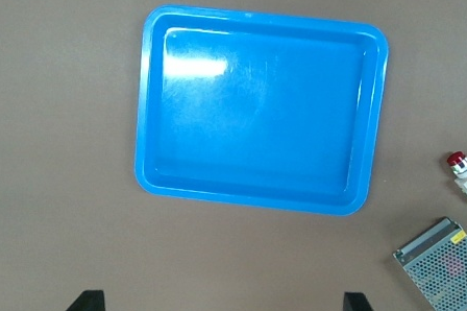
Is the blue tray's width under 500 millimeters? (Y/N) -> Y.
